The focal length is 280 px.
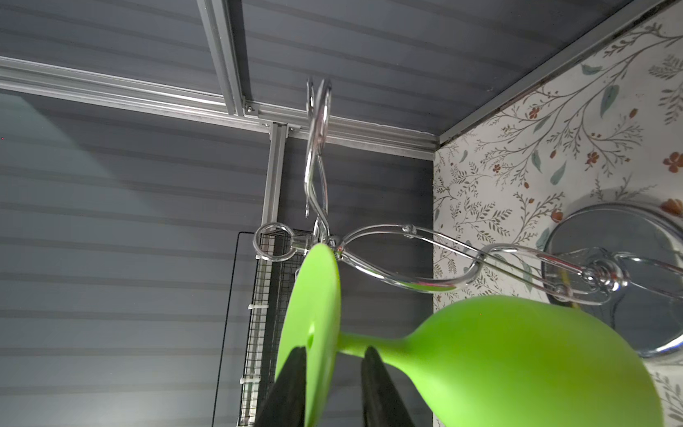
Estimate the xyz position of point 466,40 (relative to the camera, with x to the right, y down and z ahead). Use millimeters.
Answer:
(178, -231, 390)

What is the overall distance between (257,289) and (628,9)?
64.6 centimetres

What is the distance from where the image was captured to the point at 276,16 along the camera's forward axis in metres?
0.36

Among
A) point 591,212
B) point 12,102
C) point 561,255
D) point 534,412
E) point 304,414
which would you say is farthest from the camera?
point 12,102

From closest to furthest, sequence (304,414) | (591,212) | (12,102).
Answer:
1. (304,414)
2. (591,212)
3. (12,102)

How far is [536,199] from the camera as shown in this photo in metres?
0.39

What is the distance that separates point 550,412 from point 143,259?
0.62 meters

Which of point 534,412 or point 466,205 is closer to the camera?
point 534,412

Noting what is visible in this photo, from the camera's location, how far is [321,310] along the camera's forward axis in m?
0.11

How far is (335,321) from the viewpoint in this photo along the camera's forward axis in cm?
9.8

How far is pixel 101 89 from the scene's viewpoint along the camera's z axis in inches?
20.45

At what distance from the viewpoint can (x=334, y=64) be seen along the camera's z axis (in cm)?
44.8

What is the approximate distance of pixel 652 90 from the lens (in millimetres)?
281

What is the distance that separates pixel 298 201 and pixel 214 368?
1.139 feet

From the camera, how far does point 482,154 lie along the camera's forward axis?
504 mm

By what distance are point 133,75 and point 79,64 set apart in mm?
87

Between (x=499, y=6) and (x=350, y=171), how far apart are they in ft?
1.28

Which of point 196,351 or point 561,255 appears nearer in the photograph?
point 561,255

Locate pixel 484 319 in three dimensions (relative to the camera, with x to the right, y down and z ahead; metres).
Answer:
(0.059, 0.041, 0.117)

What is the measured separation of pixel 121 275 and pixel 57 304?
10.6cm

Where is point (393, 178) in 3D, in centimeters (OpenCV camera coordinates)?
(12.5, -8.0, 67.7)

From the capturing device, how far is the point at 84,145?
519 mm

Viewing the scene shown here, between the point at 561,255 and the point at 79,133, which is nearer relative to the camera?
the point at 561,255
